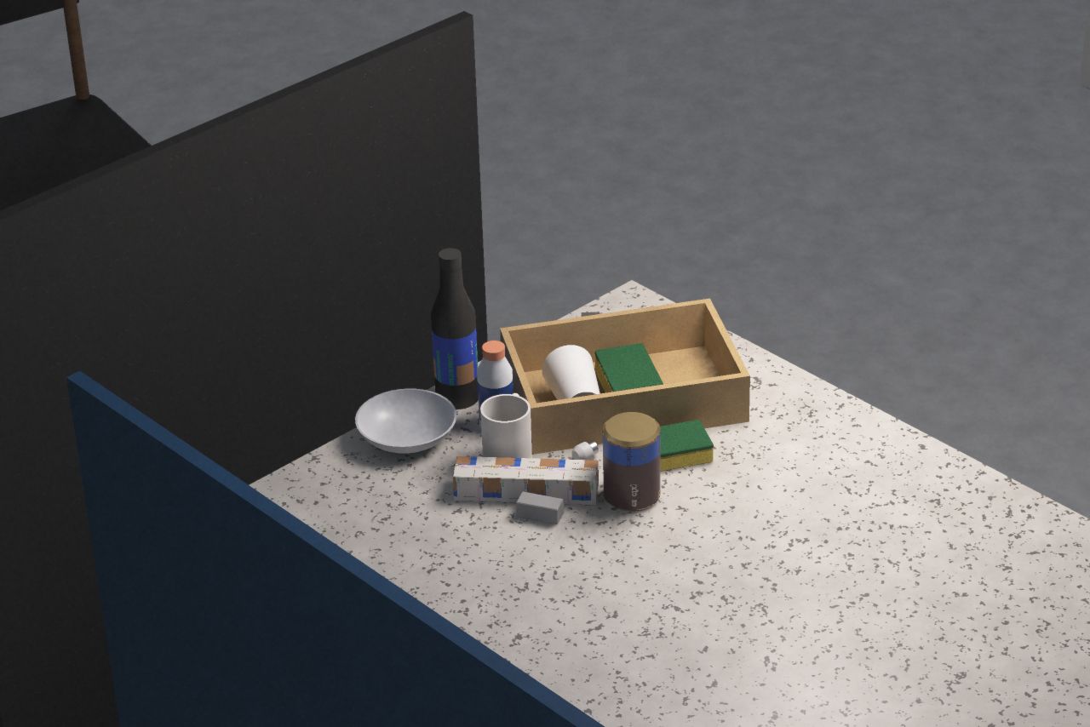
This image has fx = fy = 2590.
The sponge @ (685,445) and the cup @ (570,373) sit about 0.6 feet from each other.
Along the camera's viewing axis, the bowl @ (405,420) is 11.6 feet out.
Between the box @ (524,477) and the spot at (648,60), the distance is 10.5 feet.
